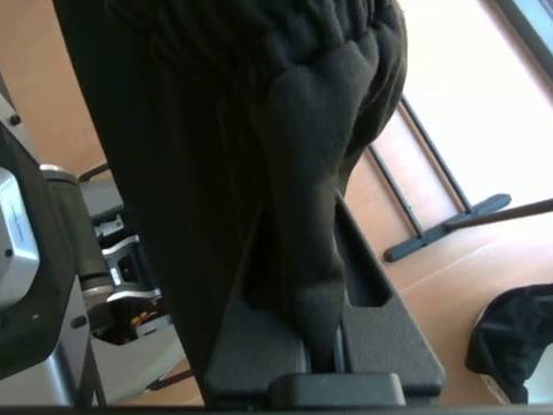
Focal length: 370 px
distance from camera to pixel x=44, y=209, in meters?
0.388 m
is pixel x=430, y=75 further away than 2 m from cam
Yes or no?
no
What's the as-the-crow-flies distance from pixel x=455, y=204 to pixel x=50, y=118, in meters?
1.384 m
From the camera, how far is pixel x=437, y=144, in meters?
1.095 m
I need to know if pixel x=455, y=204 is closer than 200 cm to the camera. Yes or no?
yes
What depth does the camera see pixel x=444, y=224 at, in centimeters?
106.8 cm
